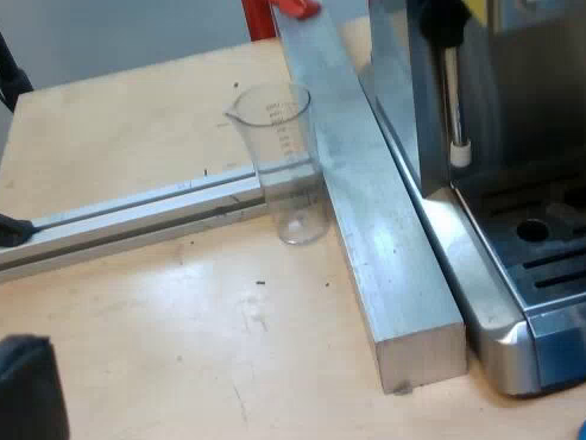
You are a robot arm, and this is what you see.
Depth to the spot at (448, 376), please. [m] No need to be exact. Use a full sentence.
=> From the lens, the spot at (448, 376) is about 0.42 m away.
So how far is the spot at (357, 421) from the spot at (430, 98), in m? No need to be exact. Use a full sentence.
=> Taking depth into account, the spot at (357, 421) and the spot at (430, 98) are 0.19 m apart.
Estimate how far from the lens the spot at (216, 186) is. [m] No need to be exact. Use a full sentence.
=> From the lens, the spot at (216, 186) is about 0.56 m away.
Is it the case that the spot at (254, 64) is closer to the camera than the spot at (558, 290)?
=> No
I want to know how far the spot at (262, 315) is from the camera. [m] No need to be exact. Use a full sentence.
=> In camera coordinates, the spot at (262, 315) has a depth of 0.49 m.
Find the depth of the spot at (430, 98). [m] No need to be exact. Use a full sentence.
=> The spot at (430, 98) is at a depth of 0.42 m.
